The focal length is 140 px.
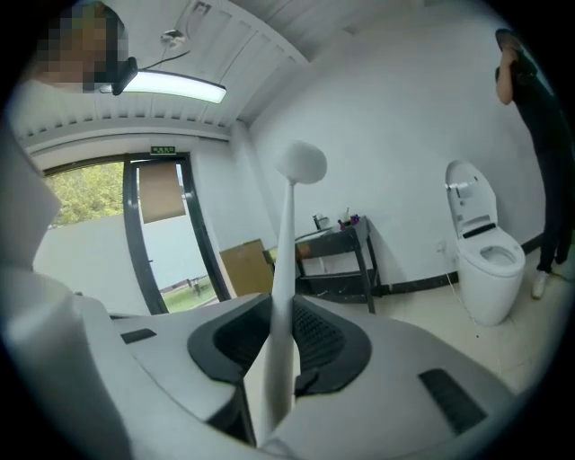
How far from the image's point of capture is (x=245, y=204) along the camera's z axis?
78.82 inches

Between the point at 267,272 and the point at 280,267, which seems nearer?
the point at 280,267

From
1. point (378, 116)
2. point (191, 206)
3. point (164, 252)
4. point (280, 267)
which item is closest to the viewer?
point (280, 267)

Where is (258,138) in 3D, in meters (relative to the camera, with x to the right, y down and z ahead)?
(-0.413, -1.339, 1.885)

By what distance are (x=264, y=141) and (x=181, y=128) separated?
123.2 cm

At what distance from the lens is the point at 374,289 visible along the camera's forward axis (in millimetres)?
1243

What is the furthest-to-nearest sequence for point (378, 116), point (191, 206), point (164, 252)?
point (191, 206) > point (164, 252) > point (378, 116)

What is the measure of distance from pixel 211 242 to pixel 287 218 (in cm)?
183.8

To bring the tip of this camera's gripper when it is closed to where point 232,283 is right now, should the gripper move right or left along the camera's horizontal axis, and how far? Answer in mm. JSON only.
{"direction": "left", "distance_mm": 619}

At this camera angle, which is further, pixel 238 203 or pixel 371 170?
pixel 238 203

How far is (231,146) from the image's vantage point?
203.3 cm

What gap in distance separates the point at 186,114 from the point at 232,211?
5.284ft

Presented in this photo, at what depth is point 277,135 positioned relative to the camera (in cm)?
164.5

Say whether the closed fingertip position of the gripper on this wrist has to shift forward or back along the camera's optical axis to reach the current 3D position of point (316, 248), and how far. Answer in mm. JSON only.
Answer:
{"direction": "forward", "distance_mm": 923}

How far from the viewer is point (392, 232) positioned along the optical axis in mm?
1058

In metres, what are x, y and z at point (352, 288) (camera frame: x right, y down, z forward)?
(0.566, 0.534, 1.006)

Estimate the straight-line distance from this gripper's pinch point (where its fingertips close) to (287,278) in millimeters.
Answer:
14

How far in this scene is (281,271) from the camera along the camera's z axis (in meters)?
0.120

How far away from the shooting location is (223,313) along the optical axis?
0.228 ft

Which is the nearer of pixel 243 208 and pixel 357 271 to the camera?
pixel 357 271

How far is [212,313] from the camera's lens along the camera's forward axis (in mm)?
68

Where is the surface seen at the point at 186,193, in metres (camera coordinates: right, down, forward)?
(-1.444, -0.461, 1.715)

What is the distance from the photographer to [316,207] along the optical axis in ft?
5.020

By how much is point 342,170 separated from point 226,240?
5.117 feet

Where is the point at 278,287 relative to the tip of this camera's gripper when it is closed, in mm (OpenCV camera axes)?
(2, 1, 6)

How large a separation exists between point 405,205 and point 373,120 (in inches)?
32.09

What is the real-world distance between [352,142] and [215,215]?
5.759 ft
